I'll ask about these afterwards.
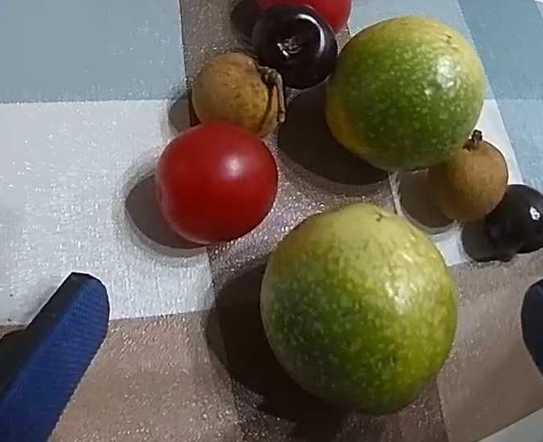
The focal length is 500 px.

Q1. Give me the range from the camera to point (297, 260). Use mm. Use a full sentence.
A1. The z-distance from the camera to point (297, 260) is 125 millimeters.

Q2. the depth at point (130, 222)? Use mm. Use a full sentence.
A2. Seen from the camera, point (130, 222) lies at a depth of 159 millimeters.

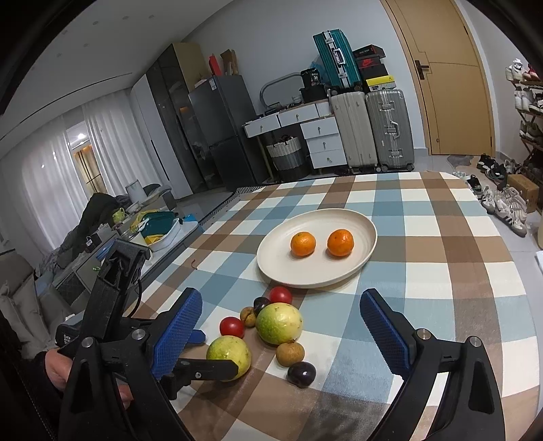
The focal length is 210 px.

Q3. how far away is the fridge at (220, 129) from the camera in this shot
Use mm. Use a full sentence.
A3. Seen from the camera, the fridge at (220, 129) lies at a depth of 2306 millimeters.

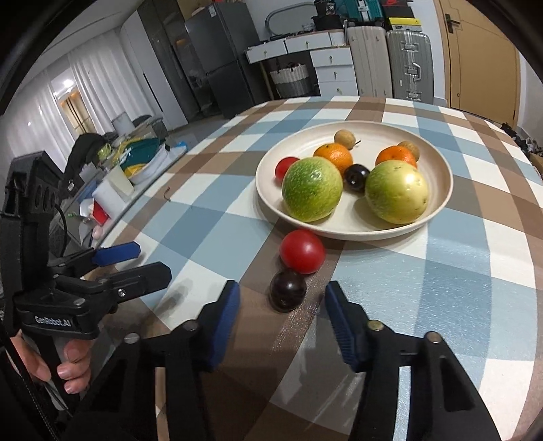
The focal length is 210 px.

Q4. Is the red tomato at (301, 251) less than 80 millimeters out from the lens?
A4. No

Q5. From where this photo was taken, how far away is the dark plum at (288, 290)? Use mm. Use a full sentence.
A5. The dark plum at (288, 290) lies at roughly 127 millimeters from the camera.

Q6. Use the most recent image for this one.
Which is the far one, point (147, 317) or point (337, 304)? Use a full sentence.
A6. Comparing how far point (147, 317) and point (337, 304) are from the camera, the farther is point (147, 317).

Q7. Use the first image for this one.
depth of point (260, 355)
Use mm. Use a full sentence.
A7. Relative to the camera, point (260, 355) sits at a depth of 161 millimeters.

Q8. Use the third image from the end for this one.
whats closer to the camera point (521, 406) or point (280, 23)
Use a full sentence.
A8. Looking at point (521, 406) and point (280, 23), the camera sits closer to point (280, 23).

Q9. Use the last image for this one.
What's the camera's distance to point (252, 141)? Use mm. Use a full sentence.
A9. Point (252, 141) sits 338 millimeters from the camera.

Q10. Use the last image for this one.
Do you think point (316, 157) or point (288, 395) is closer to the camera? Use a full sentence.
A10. Point (316, 157) and point (288, 395) differ in depth, and the closer of them is point (288, 395).

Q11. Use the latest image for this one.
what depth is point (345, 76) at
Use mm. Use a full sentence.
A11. The depth of point (345, 76) is 1387 millimeters.

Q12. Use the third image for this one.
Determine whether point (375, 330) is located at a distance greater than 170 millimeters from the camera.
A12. No

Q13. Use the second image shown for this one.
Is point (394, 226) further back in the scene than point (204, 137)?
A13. No

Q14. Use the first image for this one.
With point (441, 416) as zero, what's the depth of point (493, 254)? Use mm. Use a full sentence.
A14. Point (493, 254) is more remote from the camera than point (441, 416) by 27 millimeters.

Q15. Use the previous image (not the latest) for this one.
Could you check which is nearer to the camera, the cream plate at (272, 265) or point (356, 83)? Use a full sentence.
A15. Measured from the camera, the closer of the cream plate at (272, 265) and point (356, 83) is the cream plate at (272, 265).

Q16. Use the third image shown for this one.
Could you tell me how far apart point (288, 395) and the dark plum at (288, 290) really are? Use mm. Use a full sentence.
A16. The straight-line distance between point (288, 395) and the dark plum at (288, 290) is 69 millimeters.

